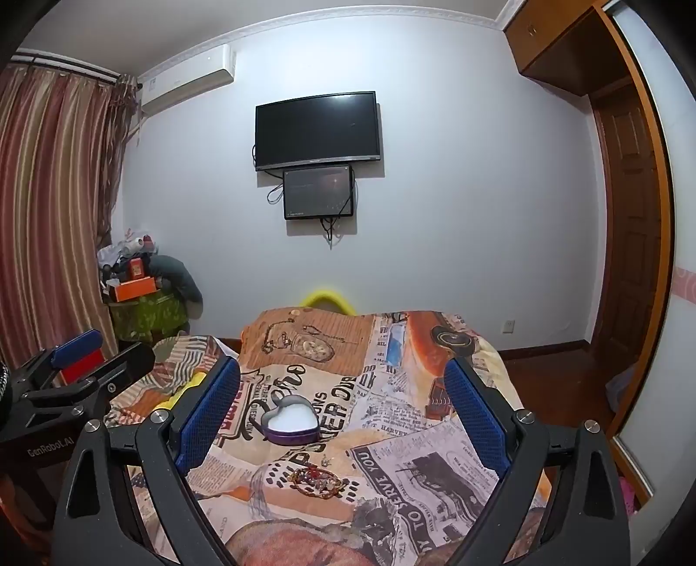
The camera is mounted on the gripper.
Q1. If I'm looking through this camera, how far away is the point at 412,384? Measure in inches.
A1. 23.7

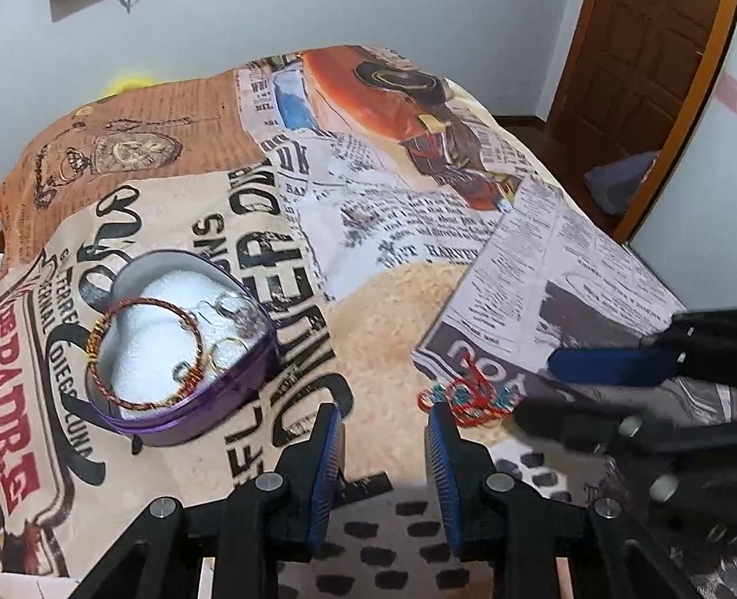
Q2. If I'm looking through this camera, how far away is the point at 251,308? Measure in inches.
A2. 6.8

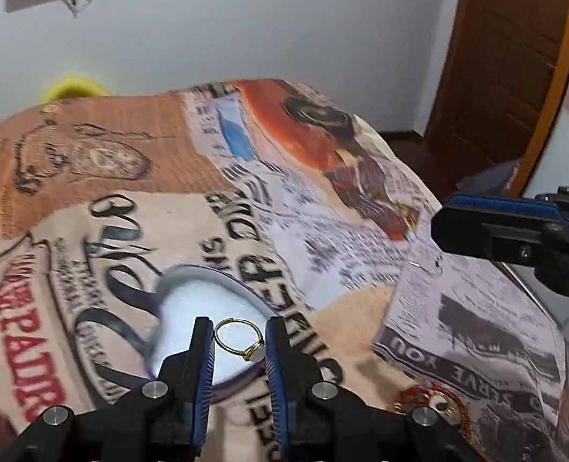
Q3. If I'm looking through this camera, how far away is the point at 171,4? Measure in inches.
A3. 38.4

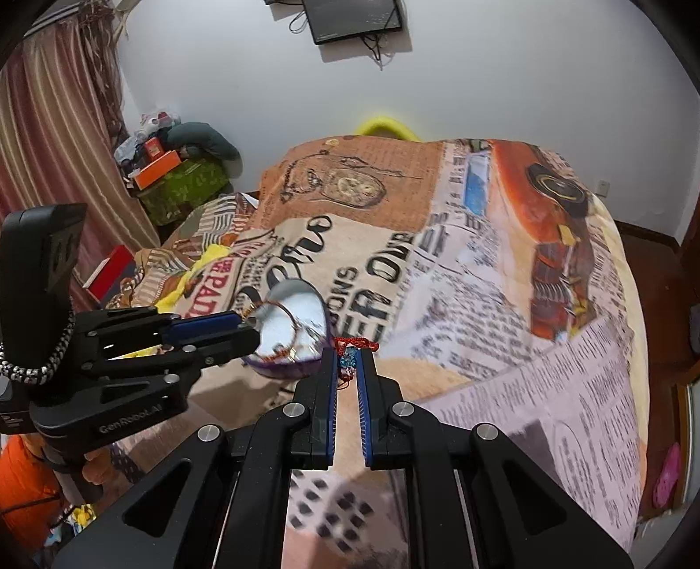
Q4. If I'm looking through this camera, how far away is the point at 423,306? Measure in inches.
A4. 10.9

